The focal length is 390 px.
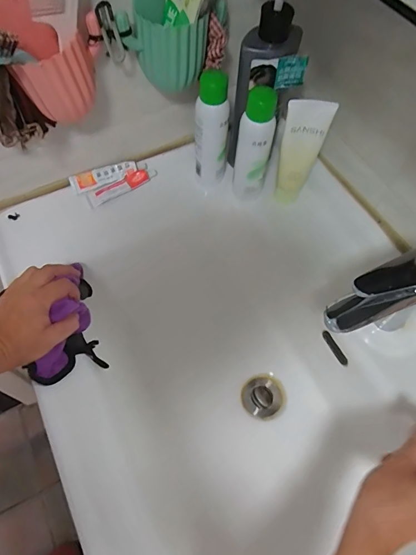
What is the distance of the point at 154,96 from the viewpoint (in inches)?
21.20

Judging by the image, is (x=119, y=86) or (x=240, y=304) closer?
(x=119, y=86)

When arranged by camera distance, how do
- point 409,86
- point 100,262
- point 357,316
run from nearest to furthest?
point 357,316 < point 409,86 < point 100,262

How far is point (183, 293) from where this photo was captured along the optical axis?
591 millimetres

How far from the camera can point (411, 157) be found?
0.461 m

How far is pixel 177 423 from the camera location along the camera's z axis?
0.565 m

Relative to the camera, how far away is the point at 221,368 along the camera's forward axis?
0.591 m

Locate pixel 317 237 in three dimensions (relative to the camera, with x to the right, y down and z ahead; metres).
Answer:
(0.162, -0.059, 0.572)

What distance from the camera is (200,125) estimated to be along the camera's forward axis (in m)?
0.499

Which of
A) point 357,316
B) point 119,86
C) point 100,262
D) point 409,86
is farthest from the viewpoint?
point 100,262

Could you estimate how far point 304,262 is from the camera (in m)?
0.578

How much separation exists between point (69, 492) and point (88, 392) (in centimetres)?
12.3

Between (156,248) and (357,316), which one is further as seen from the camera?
(156,248)

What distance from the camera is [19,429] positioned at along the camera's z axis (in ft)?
3.686

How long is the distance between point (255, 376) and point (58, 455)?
290mm

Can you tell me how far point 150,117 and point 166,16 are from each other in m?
0.144

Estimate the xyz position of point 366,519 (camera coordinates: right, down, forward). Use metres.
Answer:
(0.128, 0.196, 0.312)

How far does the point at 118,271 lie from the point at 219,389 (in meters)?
0.235

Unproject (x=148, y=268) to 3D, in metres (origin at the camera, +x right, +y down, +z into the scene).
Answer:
(-0.090, -0.013, 0.583)

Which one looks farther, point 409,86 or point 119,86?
point 119,86

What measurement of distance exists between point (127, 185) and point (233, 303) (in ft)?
0.796

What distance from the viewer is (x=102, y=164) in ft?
1.912

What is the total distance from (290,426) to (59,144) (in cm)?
51.3
